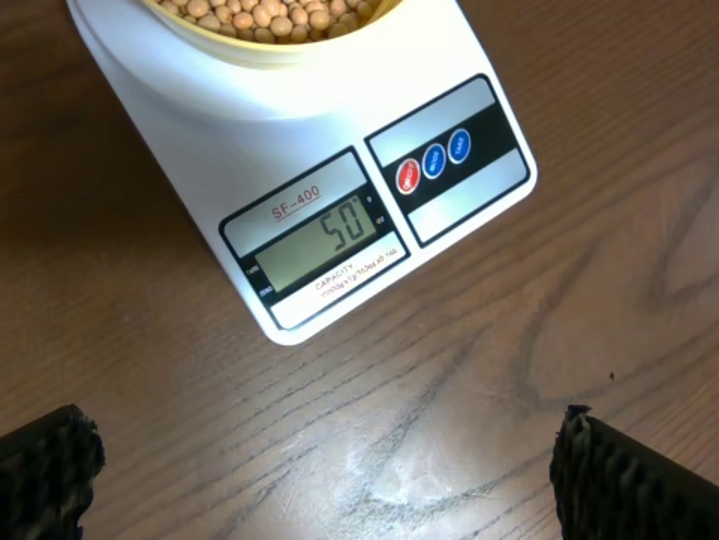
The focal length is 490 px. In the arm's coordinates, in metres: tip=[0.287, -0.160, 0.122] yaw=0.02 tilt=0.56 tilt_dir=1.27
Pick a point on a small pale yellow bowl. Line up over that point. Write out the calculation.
Small pale yellow bowl: at (246, 53)
Spot straight below the gripper: (274, 363)
Gap right in the image: about -0.017 m
Gap up in the image: about 0.107 m
Image right, in the arm's axes = (cos(yaw), sin(yaw)) = (cos(0.02), sin(0.02)) = (1.000, 0.020)
Image up, in the arm's axes = (-sin(yaw), cos(yaw)) = (-0.020, 1.000)
Move = gap right * image right + gap up * image up = -0.017 * (1.000, 0.020) + 0.107 * (-0.020, 1.000) = (-0.019, 0.107) m
Goal = tip + move = (0.287, -0.160) + (-0.019, 0.107) = (0.268, -0.053) m
Distance to move = sqrt((-0.019)^2 + 0.107^2) = 0.109 m
Lined up already (within 0.02 m)? 0.109 >= 0.02, so no
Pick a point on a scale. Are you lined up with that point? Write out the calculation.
Scale: at (343, 162)
Spot straight below the gripper: (274, 363)
Gap right in the image: about 0.026 m
Gap up in the image: about 0.088 m
Image right, in the arm's axes = (cos(yaw), sin(yaw)) = (cos(0.02), sin(0.02)) = (1.000, 0.020)
Image up, in the arm's axes = (-sin(yaw), cos(yaw)) = (-0.020, 1.000)
Move = gap right * image right + gap up * image up = 0.026 * (1.000, 0.020) + 0.088 * (-0.020, 1.000) = (0.024, 0.089) m
Goal = tip + move = (0.287, -0.160) + (0.024, 0.089) = (0.311, -0.071) m
Distance to move = sqrt(0.024^2 + 0.089^2) = 0.092 m
Lined up (within 0.02 m)? 0.092 >= 0.02, so no
